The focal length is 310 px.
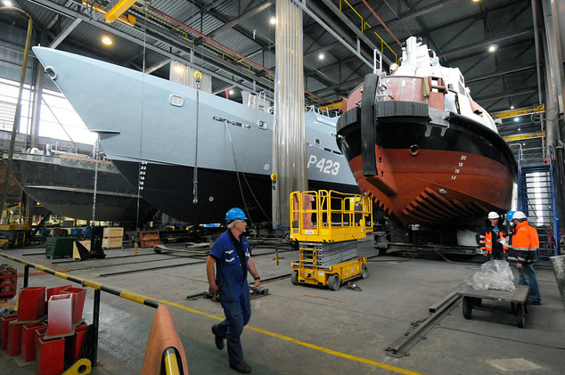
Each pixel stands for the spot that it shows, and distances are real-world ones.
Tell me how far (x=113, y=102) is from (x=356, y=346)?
27.5 feet

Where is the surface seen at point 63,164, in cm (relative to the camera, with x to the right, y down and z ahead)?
(-834, -88, 1145)

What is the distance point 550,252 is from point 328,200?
6122 mm

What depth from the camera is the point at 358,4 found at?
1357 centimetres

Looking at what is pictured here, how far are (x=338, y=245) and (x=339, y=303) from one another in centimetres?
133

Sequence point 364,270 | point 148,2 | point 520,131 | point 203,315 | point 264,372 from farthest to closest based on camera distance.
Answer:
point 520,131 > point 148,2 > point 364,270 > point 203,315 > point 264,372

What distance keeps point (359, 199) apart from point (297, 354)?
510cm

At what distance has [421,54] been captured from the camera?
27.3 feet

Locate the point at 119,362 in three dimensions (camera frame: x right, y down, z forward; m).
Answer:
(-1.44, 1.55, 2.70)

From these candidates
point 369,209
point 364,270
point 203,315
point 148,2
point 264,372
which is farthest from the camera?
point 148,2

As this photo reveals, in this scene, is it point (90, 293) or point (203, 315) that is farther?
point (90, 293)

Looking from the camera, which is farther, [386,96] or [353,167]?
[353,167]

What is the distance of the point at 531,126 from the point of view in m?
26.8

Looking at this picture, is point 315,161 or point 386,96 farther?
point 315,161

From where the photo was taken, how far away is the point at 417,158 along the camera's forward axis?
22.1 ft

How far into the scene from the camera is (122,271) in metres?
6.76

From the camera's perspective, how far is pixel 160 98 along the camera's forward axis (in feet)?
28.6

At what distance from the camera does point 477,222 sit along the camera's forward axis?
8372 millimetres

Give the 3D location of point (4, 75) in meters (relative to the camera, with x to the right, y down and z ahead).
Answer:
(-15.91, -6.41, 16.98)

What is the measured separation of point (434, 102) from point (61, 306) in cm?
699

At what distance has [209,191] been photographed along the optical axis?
10.2 m

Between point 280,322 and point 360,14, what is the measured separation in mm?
14751

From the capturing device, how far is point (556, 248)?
7.36 m
